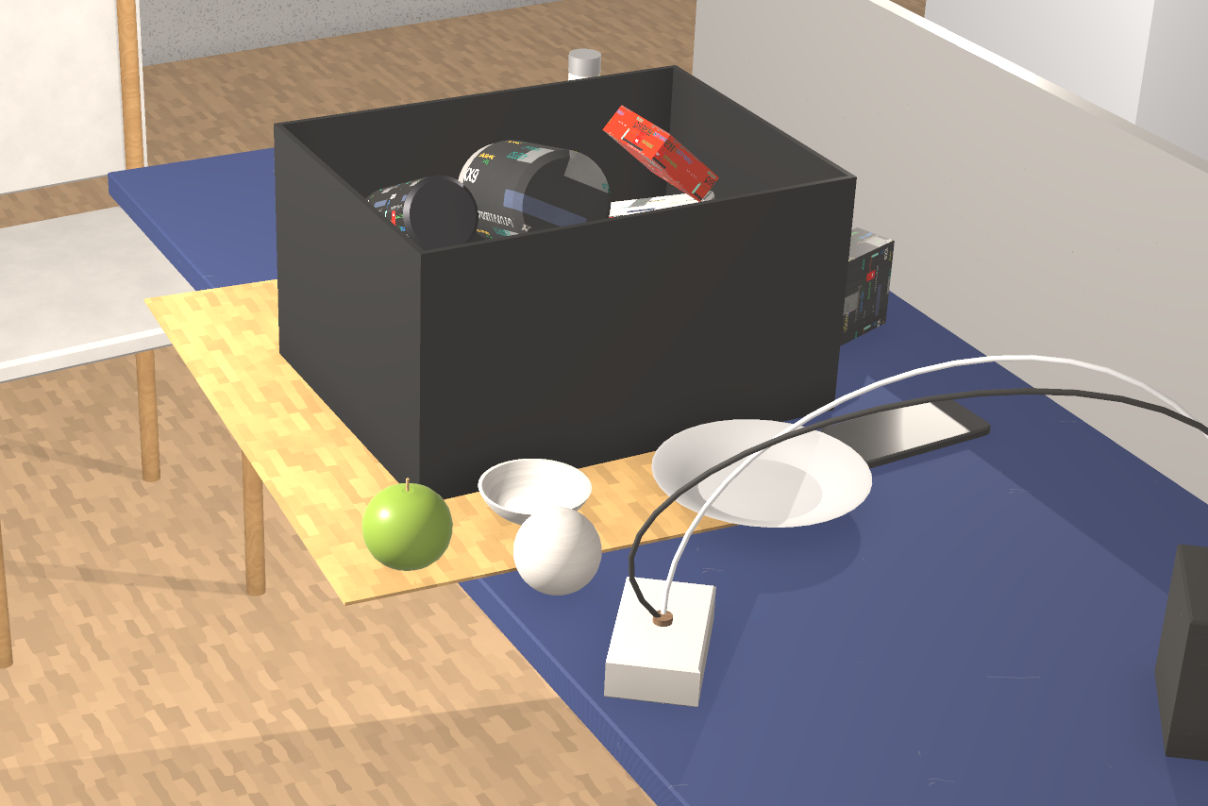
Query: Say which is more distant from the camera: point (x=874, y=783) or the box at pixel (x=661, y=153).
Result: box at pixel (x=661, y=153)
Query: Please tell me the depth of the ball at pixel (x=557, y=551) as seen from the camera. (Unit: meters) Number only.
Result: 1.72
Query: Is the phone at pixel (x=909, y=431) less than 2.7 meters from the camera? Return a boolean.
Result: True
Query: depth of the bowl at pixel (x=532, y=487)
(Unit: meters) Number only.
Result: 1.89
Query: quick q: point (x=995, y=94) under 3 meters from the cam? Return a boolean.
Result: True
Query: What depth does the camera see point (x=624, y=195) at? (Unit: meters) Number only.
Result: 2.20
Query: For this image, determine the depth of point (x=567, y=95). (Unit: meters) Number only.
Result: 2.12
